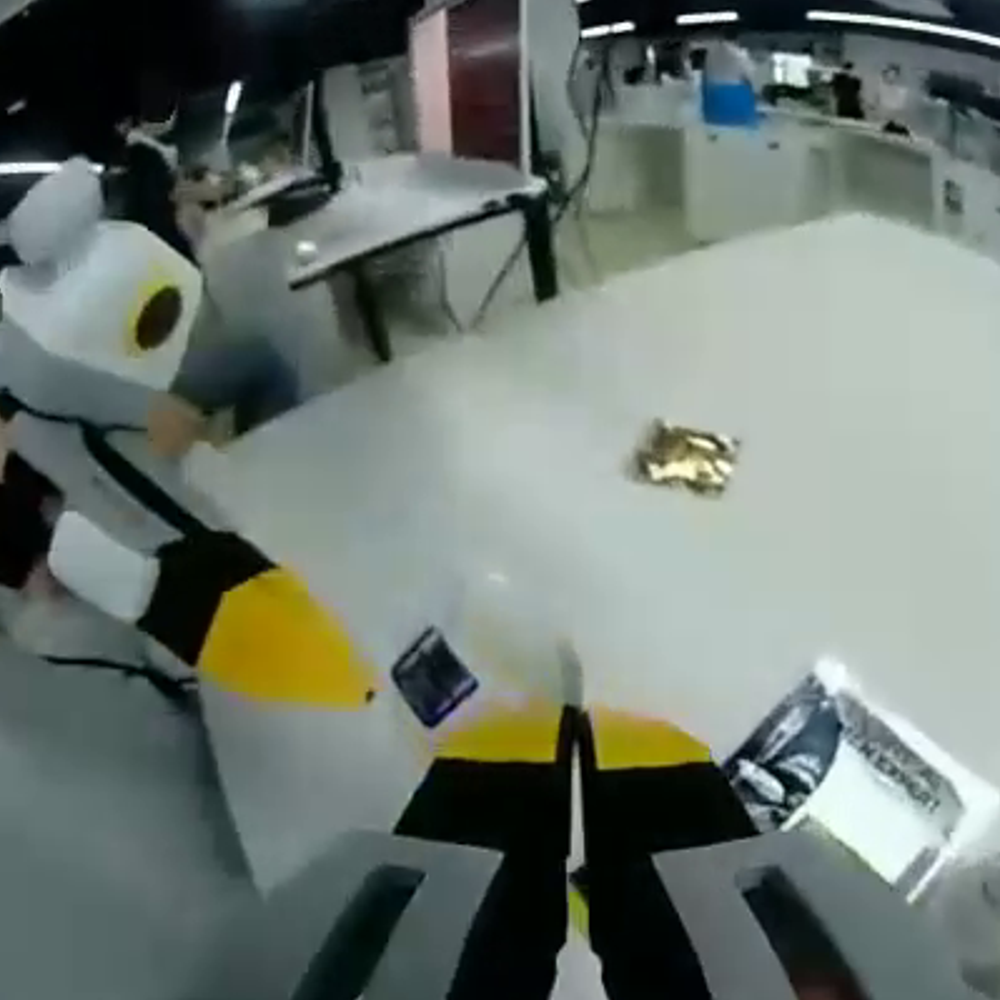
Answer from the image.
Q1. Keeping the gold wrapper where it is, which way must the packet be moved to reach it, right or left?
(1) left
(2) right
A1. (1) left

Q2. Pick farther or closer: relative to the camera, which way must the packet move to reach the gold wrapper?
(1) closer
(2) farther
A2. (2) farther

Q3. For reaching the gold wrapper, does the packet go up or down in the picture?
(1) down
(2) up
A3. (2) up

